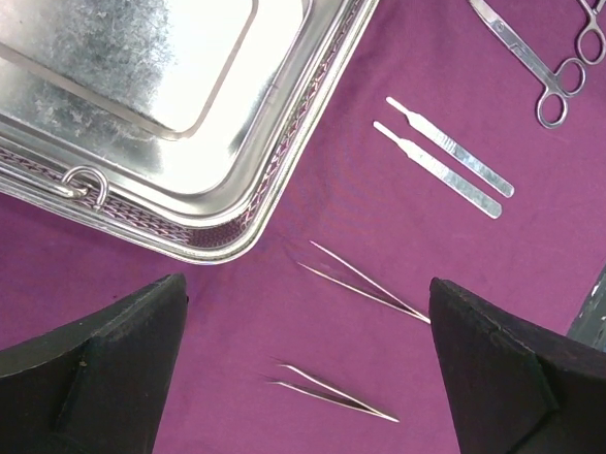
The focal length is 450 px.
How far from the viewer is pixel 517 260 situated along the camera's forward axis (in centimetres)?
34.3

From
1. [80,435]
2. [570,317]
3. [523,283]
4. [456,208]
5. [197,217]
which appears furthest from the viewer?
[570,317]

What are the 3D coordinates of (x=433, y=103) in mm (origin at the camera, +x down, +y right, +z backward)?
(-81, 85, -290)

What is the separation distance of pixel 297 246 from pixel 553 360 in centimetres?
21.1

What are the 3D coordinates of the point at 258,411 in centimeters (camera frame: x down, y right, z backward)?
(12.3, -2.9, -29.6)

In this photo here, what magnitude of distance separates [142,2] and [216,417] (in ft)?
0.803

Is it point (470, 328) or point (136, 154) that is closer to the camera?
point (470, 328)

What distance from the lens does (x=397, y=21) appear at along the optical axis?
270 millimetres

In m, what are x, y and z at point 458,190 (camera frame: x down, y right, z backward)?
(-0.026, 0.110, -0.311)

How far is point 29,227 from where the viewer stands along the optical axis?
0.765ft

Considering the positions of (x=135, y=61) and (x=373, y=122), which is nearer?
(x=135, y=61)

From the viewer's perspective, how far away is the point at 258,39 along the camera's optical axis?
24.4cm

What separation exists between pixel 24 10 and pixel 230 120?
10.6 cm

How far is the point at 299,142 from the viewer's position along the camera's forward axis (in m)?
0.199

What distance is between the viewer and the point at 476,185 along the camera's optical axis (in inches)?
12.43

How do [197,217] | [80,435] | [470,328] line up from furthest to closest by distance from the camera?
[197,217] → [470,328] → [80,435]

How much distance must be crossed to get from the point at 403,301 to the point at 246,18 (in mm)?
209

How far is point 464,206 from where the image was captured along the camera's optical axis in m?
0.316

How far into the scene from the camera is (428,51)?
28.1 centimetres

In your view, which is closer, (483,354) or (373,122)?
(483,354)

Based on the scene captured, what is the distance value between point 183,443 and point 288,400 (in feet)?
0.236

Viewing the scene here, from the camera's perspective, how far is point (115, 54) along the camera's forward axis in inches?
8.85

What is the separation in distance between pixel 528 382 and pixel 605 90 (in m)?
0.345
